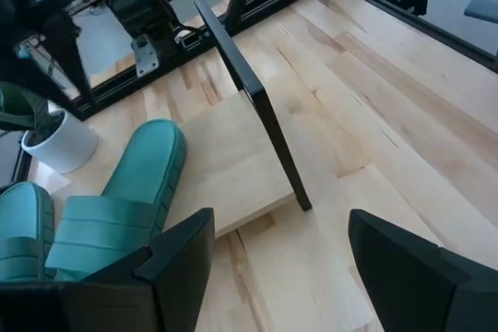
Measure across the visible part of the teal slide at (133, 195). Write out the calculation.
True size ≈ 19.8 cm
Endpoints: (56, 274), (186, 143)
Size in the image = √((186 - 56)² + (274 - 143)²) = 185 px
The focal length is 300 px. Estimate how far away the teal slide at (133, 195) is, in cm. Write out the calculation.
Distance = focal length × true size / size in the image = 300 × 19.8 / 185 = 32.1 cm
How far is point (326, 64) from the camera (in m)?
0.517
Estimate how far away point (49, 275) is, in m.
0.334
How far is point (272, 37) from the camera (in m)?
0.622
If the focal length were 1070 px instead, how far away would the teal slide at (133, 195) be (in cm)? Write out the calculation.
Distance = focal length × true size / size in the image = 1070 × 19.8 / 185 = 114.5 cm
